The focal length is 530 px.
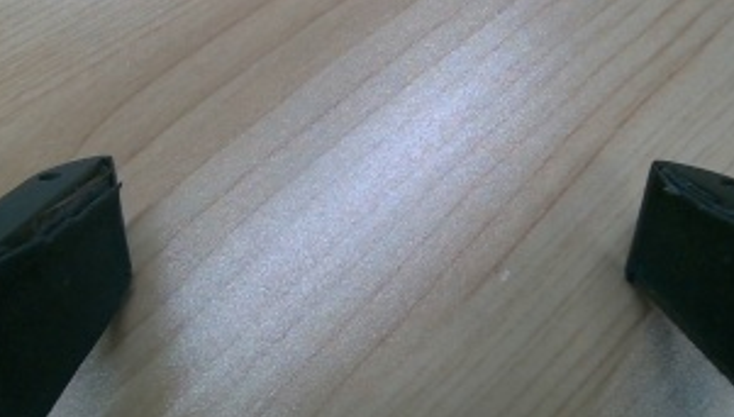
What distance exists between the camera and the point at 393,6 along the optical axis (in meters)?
0.122

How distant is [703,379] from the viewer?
96mm

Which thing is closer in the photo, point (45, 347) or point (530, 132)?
point (45, 347)

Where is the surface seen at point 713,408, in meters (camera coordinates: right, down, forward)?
(0.060, 0.035, 0.095)

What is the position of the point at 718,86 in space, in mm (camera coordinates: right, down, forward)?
(78, -27, 120)

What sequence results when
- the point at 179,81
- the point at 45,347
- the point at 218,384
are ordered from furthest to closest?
the point at 179,81 > the point at 218,384 > the point at 45,347

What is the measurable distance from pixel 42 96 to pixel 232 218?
5.0 cm

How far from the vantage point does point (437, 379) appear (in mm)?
93

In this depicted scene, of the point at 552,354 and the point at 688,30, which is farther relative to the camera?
the point at 688,30

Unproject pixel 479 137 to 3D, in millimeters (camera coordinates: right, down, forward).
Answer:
(23, -15, 111)

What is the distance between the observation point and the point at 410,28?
12.0 cm

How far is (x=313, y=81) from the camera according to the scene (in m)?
0.113

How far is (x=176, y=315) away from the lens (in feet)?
0.306

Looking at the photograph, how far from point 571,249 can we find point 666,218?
2.4cm

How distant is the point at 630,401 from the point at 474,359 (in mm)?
28

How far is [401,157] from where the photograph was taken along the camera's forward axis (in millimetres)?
108

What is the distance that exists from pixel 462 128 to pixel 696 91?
5.5 centimetres

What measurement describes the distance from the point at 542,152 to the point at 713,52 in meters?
0.052

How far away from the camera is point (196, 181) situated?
0.337 ft

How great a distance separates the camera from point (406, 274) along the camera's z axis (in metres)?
0.099

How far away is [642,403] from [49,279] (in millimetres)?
95

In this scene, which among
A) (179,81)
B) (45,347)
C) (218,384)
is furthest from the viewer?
(179,81)

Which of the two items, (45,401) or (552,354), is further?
(552,354)
